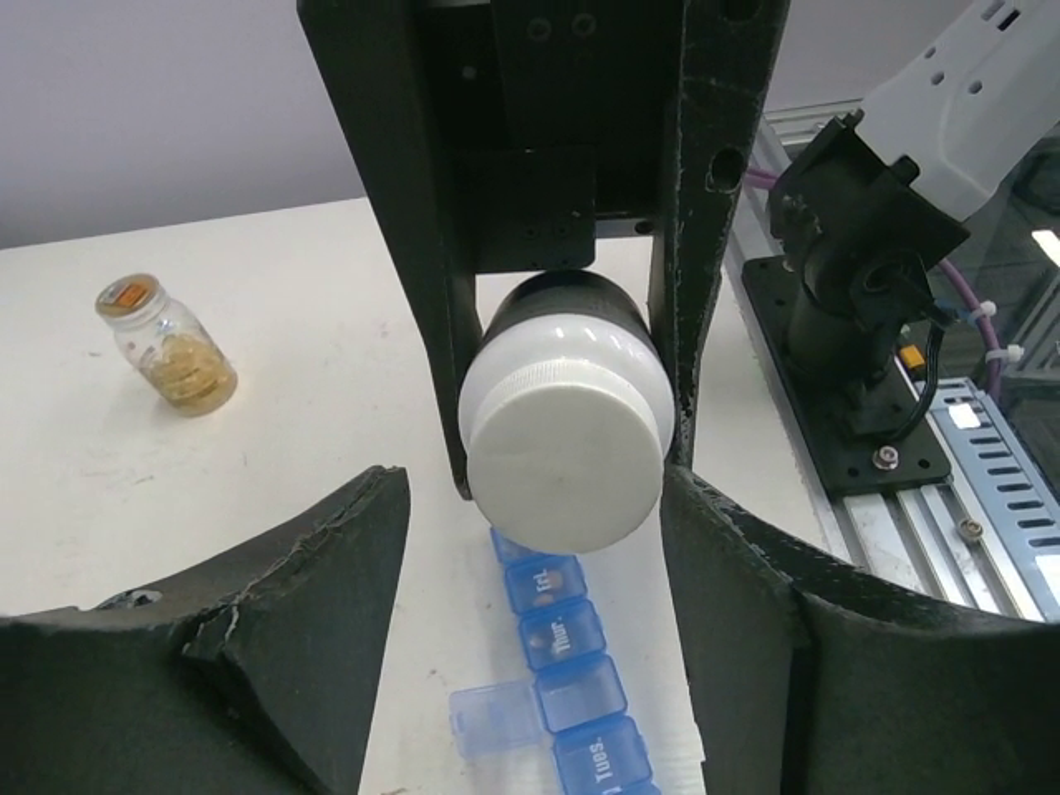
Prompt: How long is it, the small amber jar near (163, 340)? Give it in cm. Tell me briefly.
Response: In real life, the small amber jar near (163, 340) is about 10.2 cm long.

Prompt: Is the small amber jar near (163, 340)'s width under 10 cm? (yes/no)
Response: Yes.

